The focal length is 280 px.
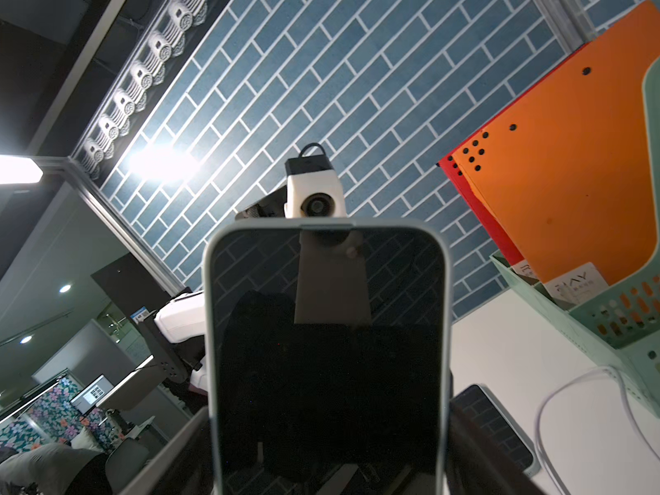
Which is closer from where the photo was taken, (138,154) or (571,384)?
(571,384)

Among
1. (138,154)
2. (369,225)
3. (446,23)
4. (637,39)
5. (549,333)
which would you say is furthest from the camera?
(138,154)

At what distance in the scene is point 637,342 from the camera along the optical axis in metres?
0.286

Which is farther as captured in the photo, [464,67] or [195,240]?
[195,240]

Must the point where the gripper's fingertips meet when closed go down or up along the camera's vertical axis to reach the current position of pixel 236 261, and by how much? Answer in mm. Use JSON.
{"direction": "up", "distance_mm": 49}

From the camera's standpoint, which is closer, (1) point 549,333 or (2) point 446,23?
(1) point 549,333

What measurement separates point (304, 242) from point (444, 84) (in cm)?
65.9

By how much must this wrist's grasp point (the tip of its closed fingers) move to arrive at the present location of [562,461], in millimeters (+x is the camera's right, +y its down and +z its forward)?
(267, 174, 228)

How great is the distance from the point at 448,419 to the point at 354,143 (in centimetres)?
61.8

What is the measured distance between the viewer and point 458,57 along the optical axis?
0.585 m

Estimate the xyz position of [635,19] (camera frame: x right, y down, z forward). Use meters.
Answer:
(0.344, -0.241, 0.335)

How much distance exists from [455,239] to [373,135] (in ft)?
0.951

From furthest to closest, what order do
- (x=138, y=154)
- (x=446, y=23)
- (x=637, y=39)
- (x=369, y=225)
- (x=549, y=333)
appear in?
(x=138, y=154)
(x=446, y=23)
(x=549, y=333)
(x=637, y=39)
(x=369, y=225)

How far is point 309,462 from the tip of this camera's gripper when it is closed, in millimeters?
17

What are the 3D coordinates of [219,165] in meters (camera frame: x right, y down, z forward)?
(-0.277, -0.191, 0.687)

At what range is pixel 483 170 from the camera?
16.52 inches

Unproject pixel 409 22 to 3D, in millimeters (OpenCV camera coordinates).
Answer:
(160, -426, 580)

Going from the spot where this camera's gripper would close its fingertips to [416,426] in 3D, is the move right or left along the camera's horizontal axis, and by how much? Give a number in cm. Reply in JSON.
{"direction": "right", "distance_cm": 2.8}

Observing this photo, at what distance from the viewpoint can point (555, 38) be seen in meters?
0.563

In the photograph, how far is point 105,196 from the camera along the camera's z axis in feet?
2.470

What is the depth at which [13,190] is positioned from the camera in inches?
23.05

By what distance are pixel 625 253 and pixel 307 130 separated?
57.3cm

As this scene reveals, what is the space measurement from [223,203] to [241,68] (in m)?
0.295

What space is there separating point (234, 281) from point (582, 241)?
0.481m

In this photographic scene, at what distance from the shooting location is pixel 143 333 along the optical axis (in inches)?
15.72

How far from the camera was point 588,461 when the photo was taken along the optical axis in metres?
0.307

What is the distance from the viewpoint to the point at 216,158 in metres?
0.684
